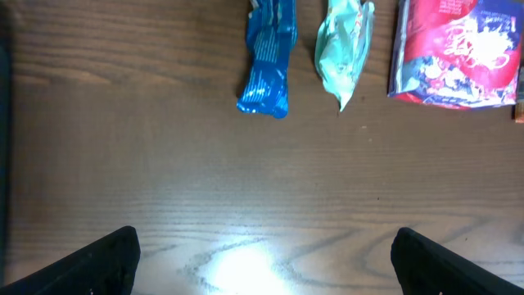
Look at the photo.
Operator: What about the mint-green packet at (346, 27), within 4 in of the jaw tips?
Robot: No
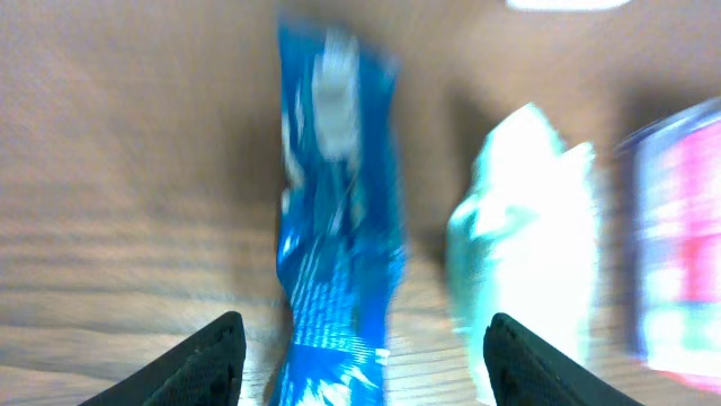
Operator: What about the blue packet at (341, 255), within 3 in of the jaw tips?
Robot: Yes
